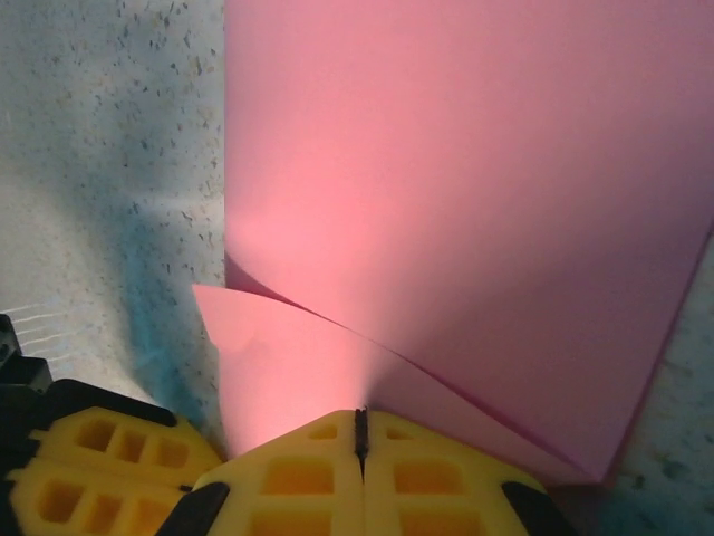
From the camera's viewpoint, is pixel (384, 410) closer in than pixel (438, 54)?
no
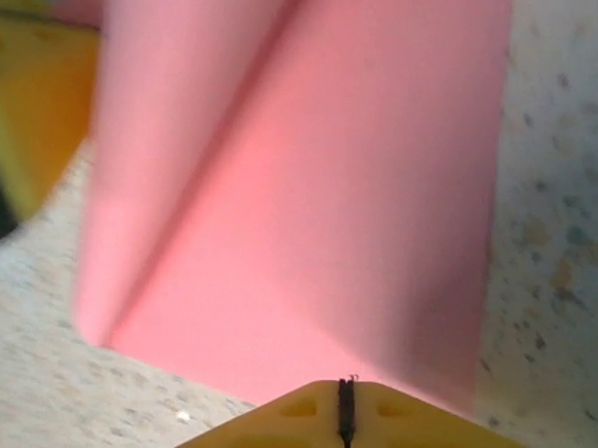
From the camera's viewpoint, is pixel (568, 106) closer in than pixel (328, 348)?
yes
